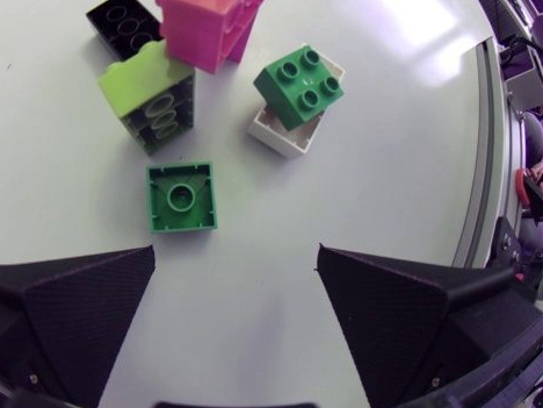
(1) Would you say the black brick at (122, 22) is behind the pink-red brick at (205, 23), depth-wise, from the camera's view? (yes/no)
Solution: yes
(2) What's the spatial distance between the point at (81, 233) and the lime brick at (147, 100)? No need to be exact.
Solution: around 4in
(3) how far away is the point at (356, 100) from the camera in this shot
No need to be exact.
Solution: around 7in
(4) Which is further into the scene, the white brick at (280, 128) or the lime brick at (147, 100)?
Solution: the white brick
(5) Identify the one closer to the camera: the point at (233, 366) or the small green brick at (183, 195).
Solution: the small green brick at (183, 195)
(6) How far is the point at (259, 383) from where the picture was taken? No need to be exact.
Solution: around 6in
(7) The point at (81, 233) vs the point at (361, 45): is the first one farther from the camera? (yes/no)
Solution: no
